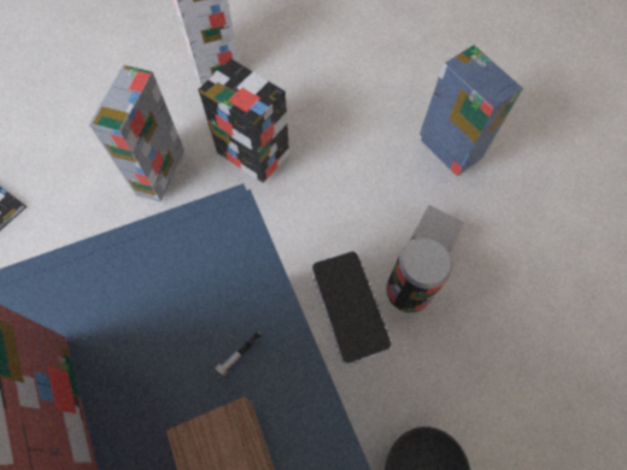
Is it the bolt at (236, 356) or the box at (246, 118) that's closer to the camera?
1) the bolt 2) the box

1

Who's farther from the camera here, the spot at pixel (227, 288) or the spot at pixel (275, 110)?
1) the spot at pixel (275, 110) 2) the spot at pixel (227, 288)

1

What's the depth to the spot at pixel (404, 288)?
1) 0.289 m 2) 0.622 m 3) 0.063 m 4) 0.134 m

2

